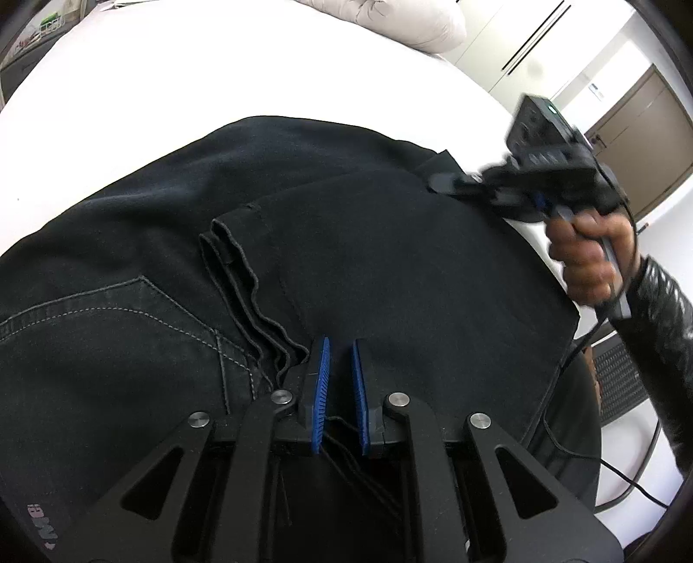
So how far away from us is pixel (264, 250) in this picture in inches? No need to be exact. Answer in a sentence.
In camera coordinates, pixel (264, 250) has a depth of 5 inches.

Check whether the distance from the camera to pixel (130, 368) exceeds 2 inches. True or false?
True.

Distance from camera to pixel (247, 286): does it exceed 2 inches? True or false?
True.

Farther one, pixel (193, 101) or pixel (354, 267)? Answer in a sentence.
As for pixel (193, 101) and pixel (354, 267), the farther away is pixel (193, 101).

What's the length of the vector from pixel (193, 101) to pixel (258, 203) in inches? No need to be exact. Answer in a sentence.
Measured in 3D, the distance from pixel (193, 101) to pixel (258, 203) is 6 inches.

Need depth of pixel (258, 203) from the camera. I need it in inches. No need to be exact. Answer in a sentence.
The scene depth at pixel (258, 203) is 5 inches.

depth of pixel (215, 136)
I need it in inches. No need to be exact. Answer in a sentence.
From the look of it, pixel (215, 136) is 6 inches from the camera.

